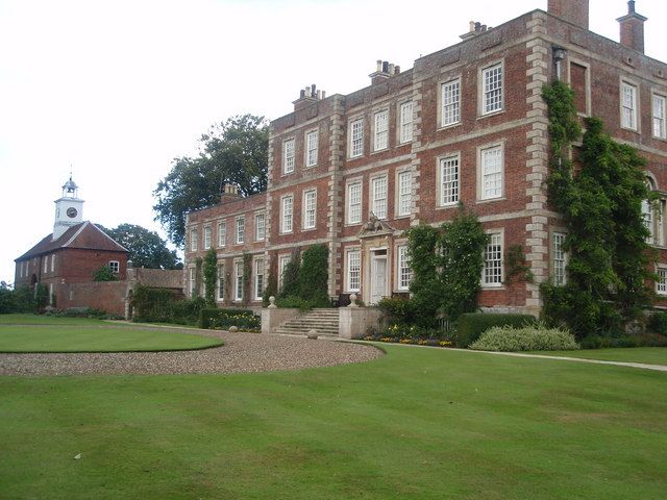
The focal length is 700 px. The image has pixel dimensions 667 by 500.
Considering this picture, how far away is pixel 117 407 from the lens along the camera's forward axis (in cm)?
935

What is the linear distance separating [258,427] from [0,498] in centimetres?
330

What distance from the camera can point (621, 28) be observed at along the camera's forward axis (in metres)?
29.2

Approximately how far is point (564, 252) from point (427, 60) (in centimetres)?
989

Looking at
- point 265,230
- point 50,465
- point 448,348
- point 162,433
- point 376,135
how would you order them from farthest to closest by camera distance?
point 265,230
point 376,135
point 448,348
point 162,433
point 50,465

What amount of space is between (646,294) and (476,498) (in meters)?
22.1

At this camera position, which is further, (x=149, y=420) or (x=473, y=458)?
(x=149, y=420)

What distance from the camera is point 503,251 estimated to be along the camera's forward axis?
80.9 feet

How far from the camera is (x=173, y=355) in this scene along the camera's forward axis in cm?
1642

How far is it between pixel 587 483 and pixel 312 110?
31879mm

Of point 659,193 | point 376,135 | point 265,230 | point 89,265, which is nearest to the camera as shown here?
point 659,193

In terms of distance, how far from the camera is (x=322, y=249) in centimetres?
3447

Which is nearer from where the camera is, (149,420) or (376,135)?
(149,420)

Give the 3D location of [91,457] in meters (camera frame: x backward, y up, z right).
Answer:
(-6.85, -2.04, -2.37)

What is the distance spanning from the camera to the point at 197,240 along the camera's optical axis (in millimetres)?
50375

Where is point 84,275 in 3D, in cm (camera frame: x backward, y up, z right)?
(-6538, -239, -2323)

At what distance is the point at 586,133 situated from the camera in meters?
25.2

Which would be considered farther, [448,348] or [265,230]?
[265,230]

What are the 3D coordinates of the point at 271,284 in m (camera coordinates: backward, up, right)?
(-38.50, -1.92, -3.41)

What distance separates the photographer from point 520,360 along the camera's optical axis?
1644 cm

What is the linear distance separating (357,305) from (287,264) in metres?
8.97

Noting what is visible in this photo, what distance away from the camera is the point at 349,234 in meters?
33.7

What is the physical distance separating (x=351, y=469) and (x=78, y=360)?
988cm
